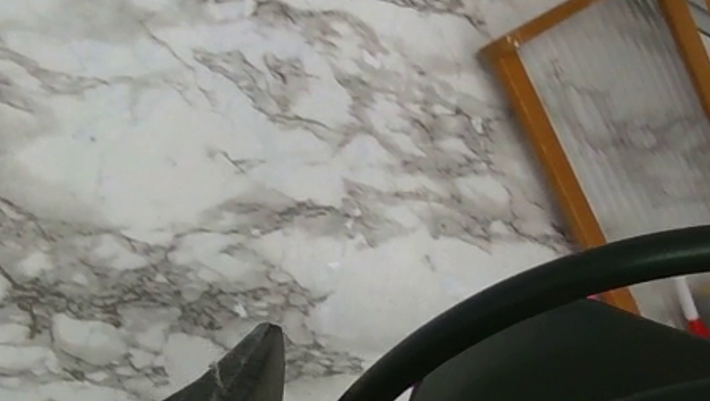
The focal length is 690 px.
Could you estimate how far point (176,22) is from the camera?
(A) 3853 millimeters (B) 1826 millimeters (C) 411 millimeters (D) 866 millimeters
C
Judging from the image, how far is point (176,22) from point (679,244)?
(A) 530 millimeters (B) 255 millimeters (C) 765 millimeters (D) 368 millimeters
D
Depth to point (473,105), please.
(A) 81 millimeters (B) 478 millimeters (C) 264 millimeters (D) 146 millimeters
B
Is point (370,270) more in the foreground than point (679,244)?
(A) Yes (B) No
B
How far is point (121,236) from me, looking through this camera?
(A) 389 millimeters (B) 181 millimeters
A
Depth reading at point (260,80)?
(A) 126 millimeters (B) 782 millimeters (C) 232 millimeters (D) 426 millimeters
D
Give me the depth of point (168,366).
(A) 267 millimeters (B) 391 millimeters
B
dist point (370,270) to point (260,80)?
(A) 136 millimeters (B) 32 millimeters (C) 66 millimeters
A
